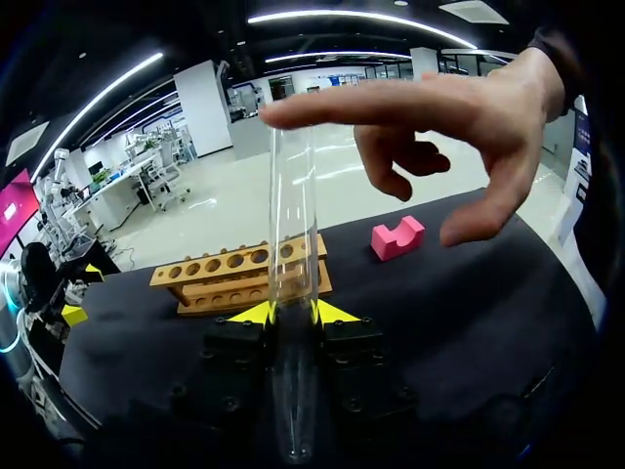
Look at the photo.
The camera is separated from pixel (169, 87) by 145.2 inches.
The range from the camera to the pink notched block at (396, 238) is 11.8 inches.
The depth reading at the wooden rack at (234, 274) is 8.6 inches.
